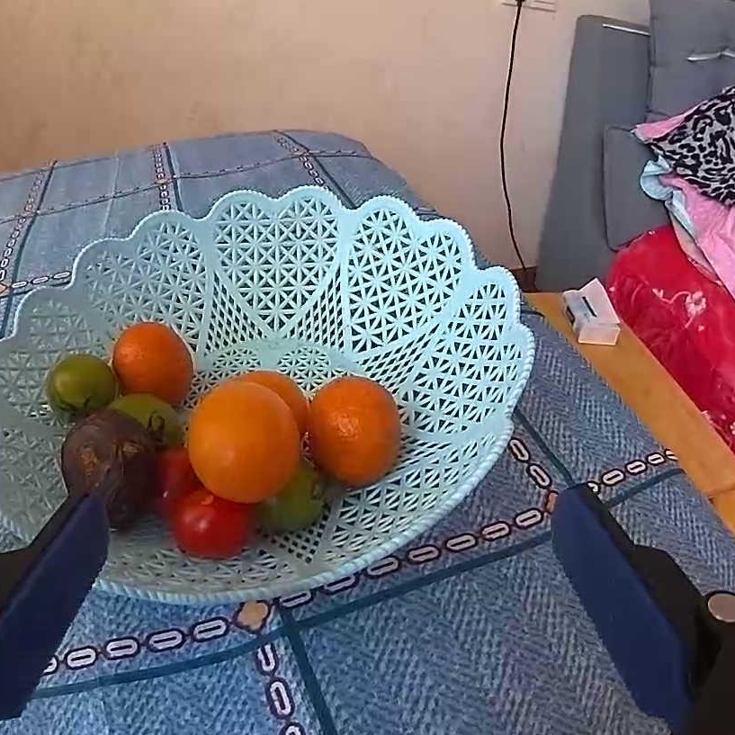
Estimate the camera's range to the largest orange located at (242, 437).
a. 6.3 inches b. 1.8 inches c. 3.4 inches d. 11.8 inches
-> a
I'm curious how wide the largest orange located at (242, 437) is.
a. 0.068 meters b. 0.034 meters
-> b
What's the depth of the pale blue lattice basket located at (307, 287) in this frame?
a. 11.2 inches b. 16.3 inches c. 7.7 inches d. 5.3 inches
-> a
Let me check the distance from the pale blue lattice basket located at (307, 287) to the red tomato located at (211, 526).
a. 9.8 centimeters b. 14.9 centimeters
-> b
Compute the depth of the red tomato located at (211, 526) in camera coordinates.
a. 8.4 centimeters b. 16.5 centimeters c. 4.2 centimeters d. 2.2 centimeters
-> b
